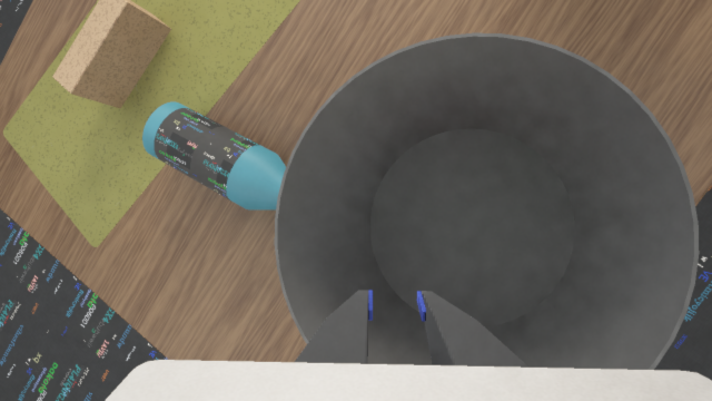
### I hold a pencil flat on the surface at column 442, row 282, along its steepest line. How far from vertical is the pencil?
90°

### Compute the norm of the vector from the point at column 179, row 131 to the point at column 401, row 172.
8.4 inches

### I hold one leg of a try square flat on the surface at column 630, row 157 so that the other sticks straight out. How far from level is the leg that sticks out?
8°

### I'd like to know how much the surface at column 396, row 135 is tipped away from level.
82°

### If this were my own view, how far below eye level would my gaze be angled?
75°

